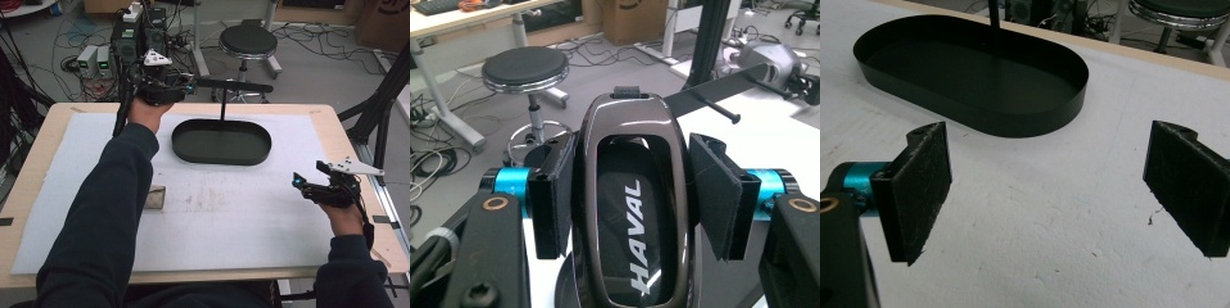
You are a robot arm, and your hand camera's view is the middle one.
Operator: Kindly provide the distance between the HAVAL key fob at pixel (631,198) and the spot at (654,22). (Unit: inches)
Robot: 109.5 inches
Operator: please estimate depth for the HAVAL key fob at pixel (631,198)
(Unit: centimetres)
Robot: 9.5 centimetres
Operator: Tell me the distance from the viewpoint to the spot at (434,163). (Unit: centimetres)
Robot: 133.4 centimetres
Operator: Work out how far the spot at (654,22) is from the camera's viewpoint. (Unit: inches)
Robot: 101.0 inches
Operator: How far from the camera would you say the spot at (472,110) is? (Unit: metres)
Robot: 1.694 metres
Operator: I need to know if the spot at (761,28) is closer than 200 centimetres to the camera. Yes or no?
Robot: no
